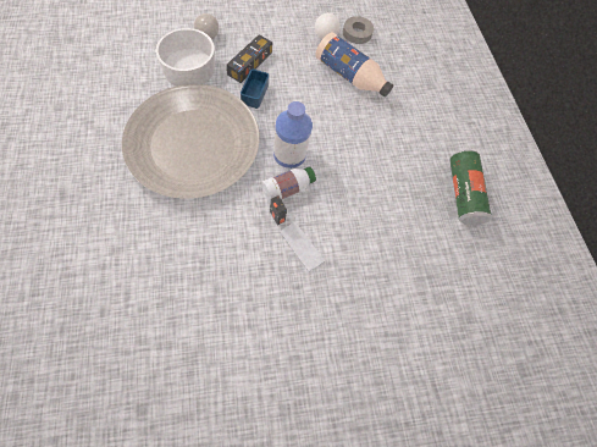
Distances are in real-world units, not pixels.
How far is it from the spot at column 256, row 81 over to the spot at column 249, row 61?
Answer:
1.7 in.
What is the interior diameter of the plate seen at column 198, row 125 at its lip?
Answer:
10.1 in.
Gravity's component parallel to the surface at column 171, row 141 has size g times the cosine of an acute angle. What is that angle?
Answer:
90°.
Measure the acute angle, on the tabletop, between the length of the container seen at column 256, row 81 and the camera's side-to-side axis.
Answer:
74°.
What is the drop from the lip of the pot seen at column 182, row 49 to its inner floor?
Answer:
2.0 in.
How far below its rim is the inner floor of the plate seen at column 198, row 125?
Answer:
0.9 in.
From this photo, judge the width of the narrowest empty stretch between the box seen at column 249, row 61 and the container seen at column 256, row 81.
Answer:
0.4 in.
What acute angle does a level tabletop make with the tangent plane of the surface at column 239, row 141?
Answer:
22°.
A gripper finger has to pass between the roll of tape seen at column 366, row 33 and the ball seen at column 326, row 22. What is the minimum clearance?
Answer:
0.6 in.
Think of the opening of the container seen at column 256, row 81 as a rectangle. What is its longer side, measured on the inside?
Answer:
2.7 in.
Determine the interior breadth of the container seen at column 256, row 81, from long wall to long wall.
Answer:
1.4 in.
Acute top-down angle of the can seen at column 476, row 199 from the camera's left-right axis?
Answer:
88°.
